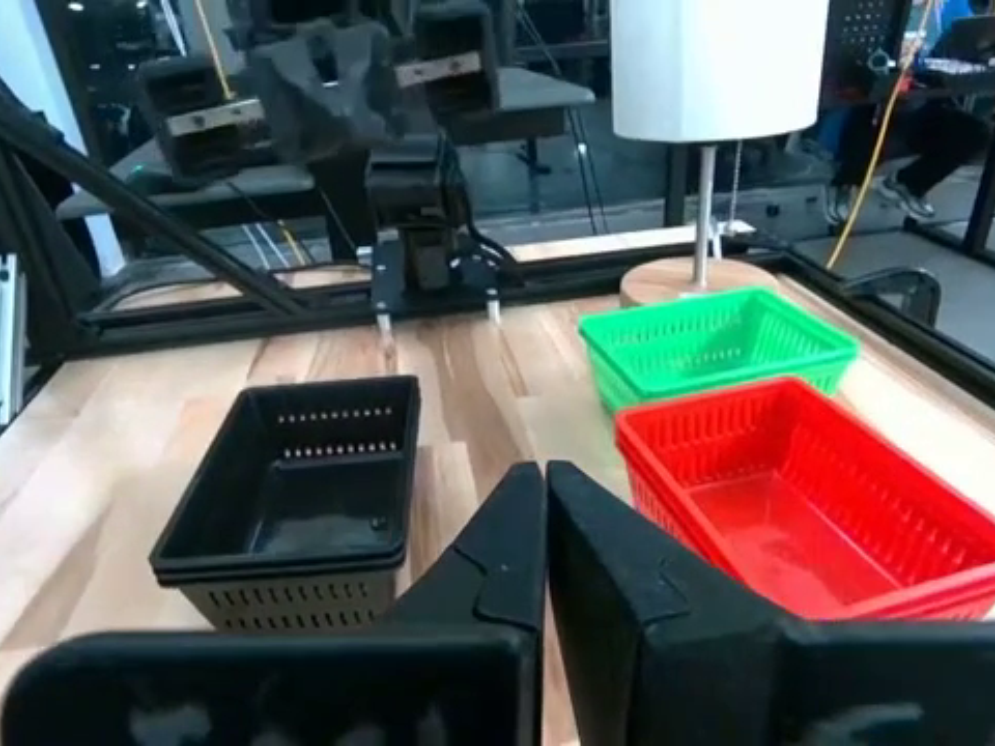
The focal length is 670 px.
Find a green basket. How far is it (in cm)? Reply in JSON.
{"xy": [689, 345], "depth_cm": 50.0}
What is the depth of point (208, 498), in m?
0.341
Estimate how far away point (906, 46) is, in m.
2.151
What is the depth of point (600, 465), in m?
0.435
